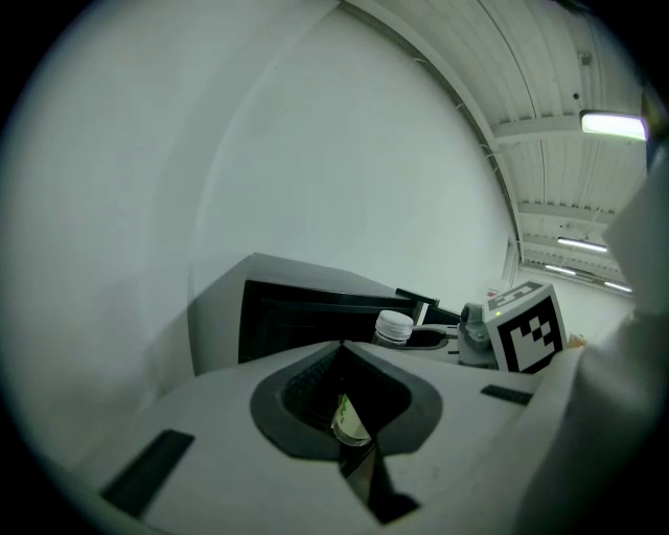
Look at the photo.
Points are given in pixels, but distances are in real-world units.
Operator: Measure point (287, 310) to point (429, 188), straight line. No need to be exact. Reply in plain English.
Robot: Point (287, 310) and point (429, 188) are 984mm apart.
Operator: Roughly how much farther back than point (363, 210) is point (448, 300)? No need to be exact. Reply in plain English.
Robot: The difference in camera distance, point (448, 300) minus point (363, 210), is 502mm.
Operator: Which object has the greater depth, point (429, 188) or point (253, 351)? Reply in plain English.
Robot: Between point (429, 188) and point (253, 351), the object deeper in the scene is point (429, 188).
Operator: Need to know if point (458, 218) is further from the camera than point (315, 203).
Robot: Yes.
